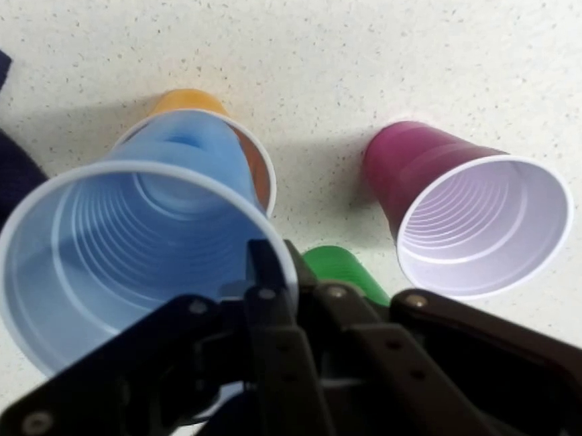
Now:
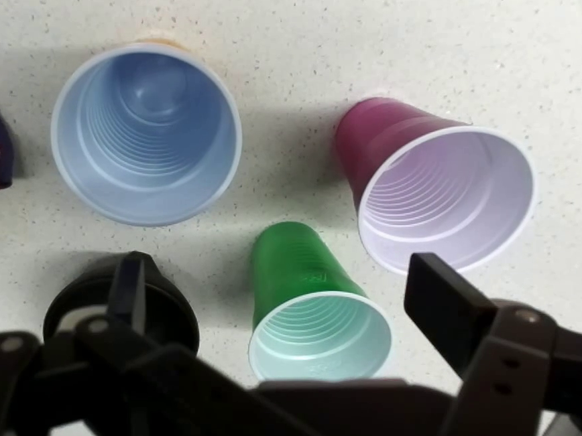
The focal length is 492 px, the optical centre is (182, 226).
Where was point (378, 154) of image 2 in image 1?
[412, 185]
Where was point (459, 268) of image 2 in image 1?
[501, 289]
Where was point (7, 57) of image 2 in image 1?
[46, 117]
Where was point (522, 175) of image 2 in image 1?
[557, 197]
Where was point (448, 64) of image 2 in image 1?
[470, 84]
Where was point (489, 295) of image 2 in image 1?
[532, 301]
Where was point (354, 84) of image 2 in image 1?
[378, 111]
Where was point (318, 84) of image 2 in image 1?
[343, 114]
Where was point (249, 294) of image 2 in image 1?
hidden
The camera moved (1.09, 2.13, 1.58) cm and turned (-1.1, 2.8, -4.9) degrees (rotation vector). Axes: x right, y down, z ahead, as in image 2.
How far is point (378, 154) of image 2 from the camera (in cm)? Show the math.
In image 1: (412, 185)
Lens distortion: small
Corrected for the turn = (412, 185) rotated by (1.1, -2.8, 4.9) degrees = (387, 195)
Disparity in y = 195 - 154 = 41 px
Pixels from centre = 195 - 226 = -31 px
Depth = (focal length * move down - pixels from centre * move ahead) / disparity = (492 * 2.13 - (-31) * 1.58) / 41 = (1047.96 - (-48.98)) / 41 = 1096.94 / 41 = 26.8 cm
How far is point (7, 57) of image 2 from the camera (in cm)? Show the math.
In image 1: (46, 117)
Lens distortion: small
Corrected for the turn = (46, 117) rotated by (1.1, -2.8, 4.9) degrees = (30, 93)
Disparity in y = 93 - 57 = 36 px
Pixels from centre = 93 - 226 = -133 px
Depth = (focal length * move down - pixels from centre * move ahead) / disparity = (492 * 2.13 - (-133) * 1.58) / 36 = (1047.96 - (-210.14)) / 36 = 1258.1 / 36 = 34.9 cm
